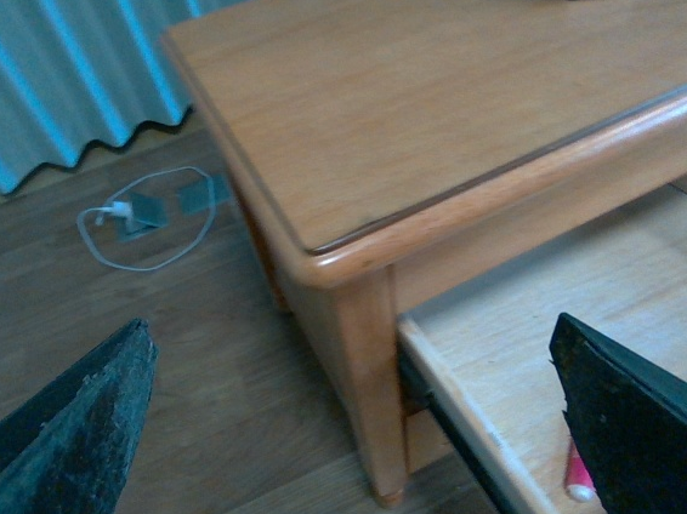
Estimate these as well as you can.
> Toward the pink marker at [580, 489]: must the drawer at [475, 341] shift left or right in the frame?
Right
> Picture-wise, does getting the pink marker at [580, 489] to the drawer at [475, 341] require moving it down or up?
Up
